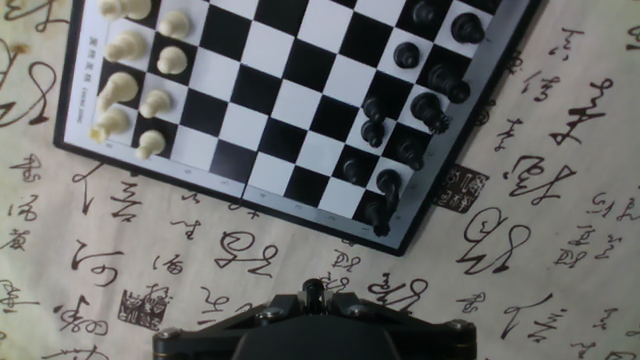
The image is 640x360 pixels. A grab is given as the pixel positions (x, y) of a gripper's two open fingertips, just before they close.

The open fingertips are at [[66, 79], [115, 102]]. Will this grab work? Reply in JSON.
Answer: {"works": false, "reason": "misses"}

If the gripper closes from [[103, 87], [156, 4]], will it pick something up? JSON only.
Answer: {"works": false, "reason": "blocked"}

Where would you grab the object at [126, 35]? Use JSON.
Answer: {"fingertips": [[86, 51], [168, 34]]}

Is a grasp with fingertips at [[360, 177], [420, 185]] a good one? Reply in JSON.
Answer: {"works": true}

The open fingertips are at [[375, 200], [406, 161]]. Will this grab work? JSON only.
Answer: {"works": false, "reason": "blocked"}

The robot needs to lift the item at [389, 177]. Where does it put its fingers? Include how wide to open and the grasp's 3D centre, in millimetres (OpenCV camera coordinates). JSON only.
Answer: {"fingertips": [[365, 179], [415, 184]], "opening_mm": 30, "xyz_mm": [39, 4, 261]}

